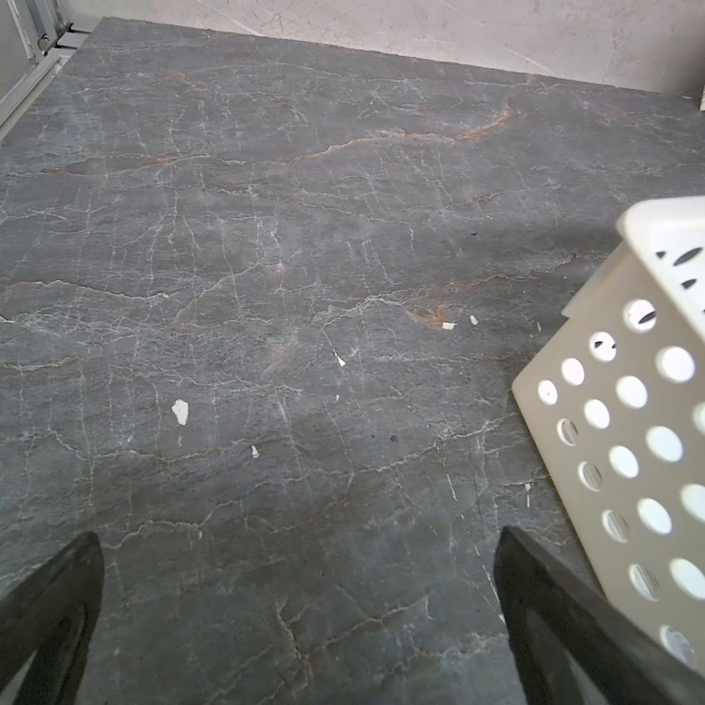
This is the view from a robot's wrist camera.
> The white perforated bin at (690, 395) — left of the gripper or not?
no
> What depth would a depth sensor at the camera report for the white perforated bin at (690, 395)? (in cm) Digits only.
9.8
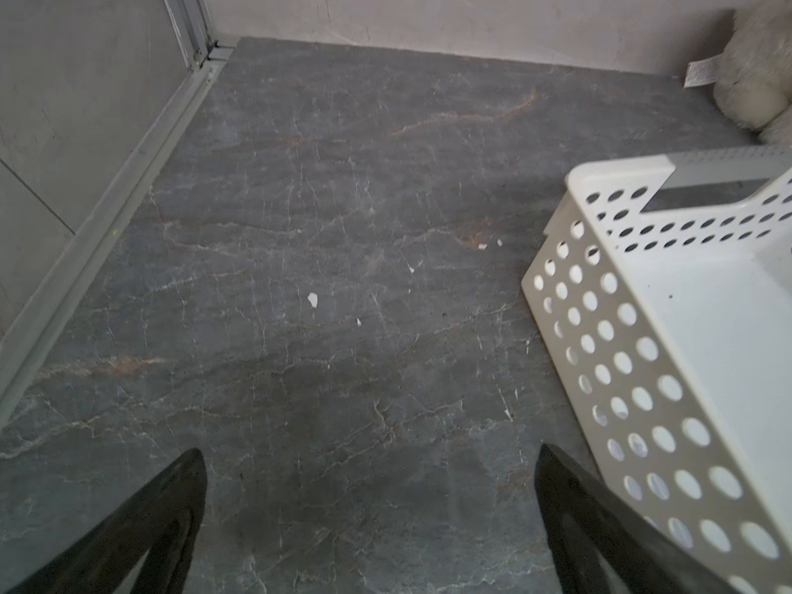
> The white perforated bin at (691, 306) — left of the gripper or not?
no
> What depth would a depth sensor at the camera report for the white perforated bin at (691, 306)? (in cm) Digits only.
22.7
